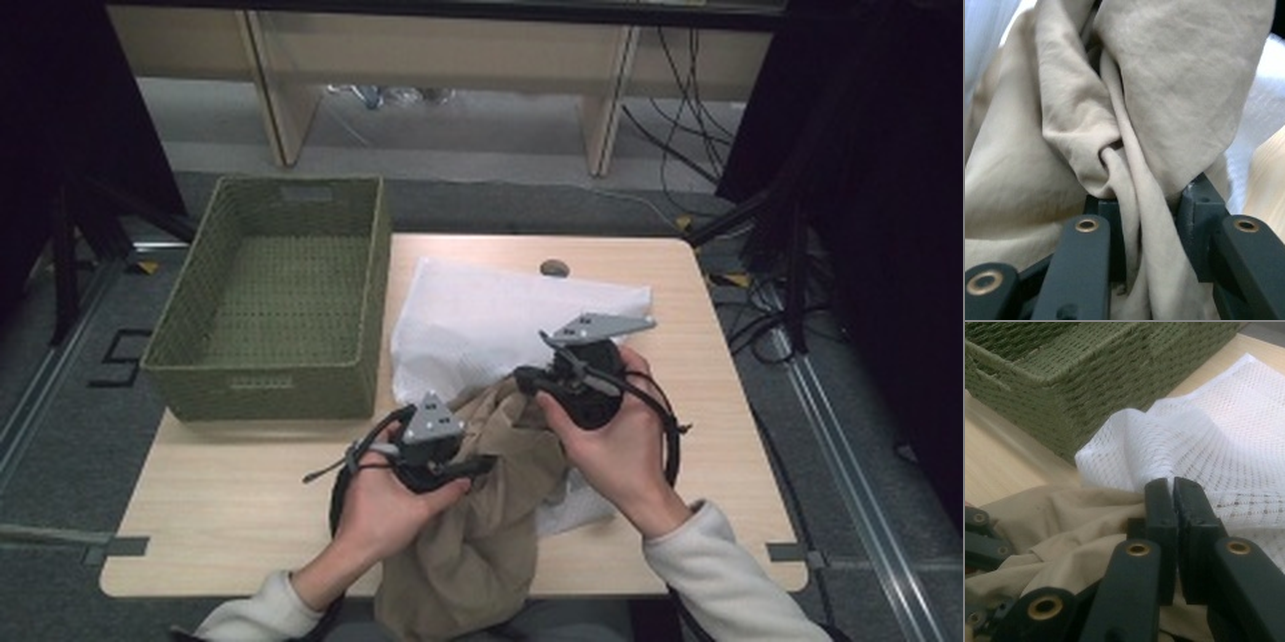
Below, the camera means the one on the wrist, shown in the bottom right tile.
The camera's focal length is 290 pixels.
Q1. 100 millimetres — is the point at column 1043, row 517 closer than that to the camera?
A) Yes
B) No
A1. B)

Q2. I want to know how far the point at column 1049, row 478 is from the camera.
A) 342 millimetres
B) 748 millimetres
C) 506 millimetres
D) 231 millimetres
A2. A)

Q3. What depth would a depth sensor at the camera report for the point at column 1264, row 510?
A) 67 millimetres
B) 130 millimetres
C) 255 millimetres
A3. B)

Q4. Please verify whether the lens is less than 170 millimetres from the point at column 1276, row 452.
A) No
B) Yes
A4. A)

